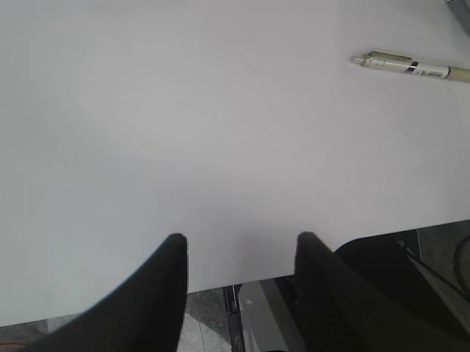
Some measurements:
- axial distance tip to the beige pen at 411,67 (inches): 10.2
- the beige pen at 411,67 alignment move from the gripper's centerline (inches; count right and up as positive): [6.5, 1.3]
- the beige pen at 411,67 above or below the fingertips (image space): above
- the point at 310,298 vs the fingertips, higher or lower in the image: lower
